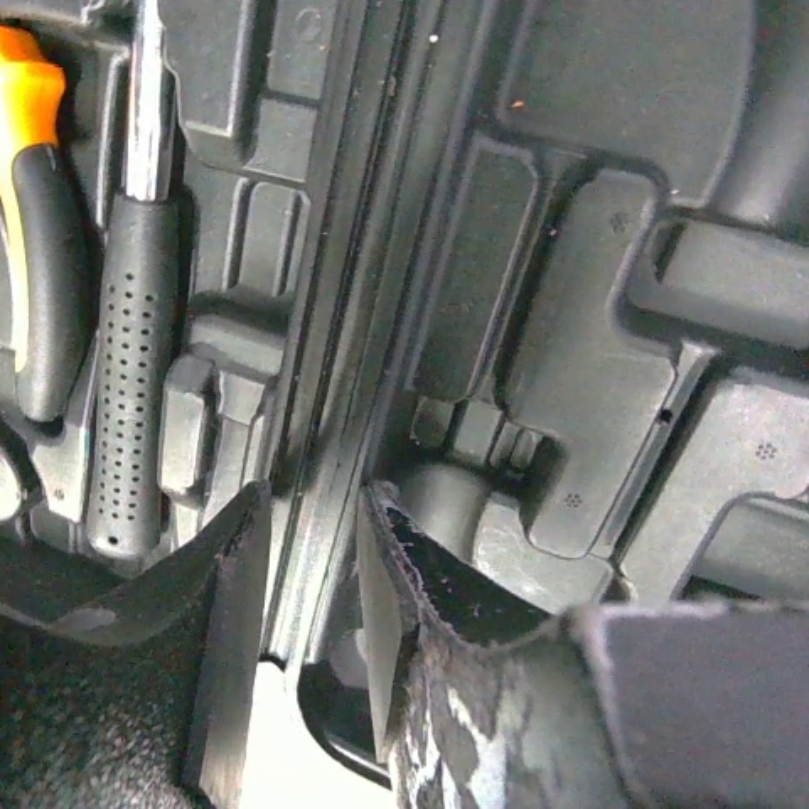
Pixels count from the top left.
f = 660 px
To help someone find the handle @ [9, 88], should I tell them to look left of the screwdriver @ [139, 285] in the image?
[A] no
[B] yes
B
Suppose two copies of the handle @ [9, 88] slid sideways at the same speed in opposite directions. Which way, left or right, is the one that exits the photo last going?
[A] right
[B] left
A
